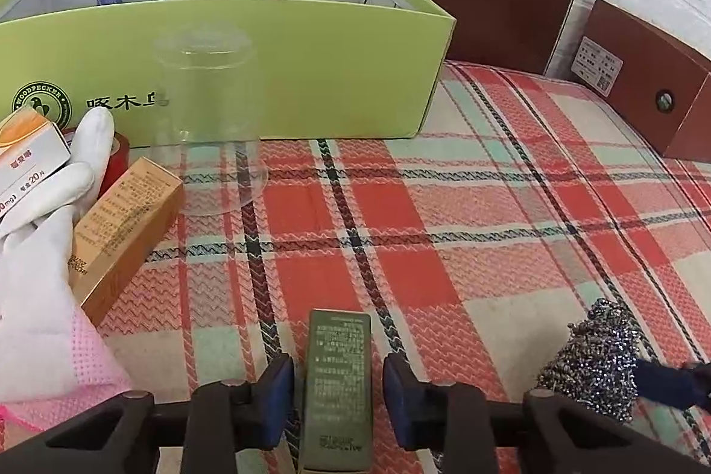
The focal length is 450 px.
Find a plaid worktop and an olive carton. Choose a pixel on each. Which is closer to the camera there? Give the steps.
Plaid worktop: at (525, 221), depth: about 26.2 cm
Olive carton: at (336, 390), depth: about 13.3 cm
Compare the depths: 13.3 < 26.2
Answer: olive carton
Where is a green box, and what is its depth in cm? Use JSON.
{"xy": [345, 68], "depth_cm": 23.3}
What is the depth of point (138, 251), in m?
0.17
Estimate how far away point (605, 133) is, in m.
0.37
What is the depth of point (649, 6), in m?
0.44
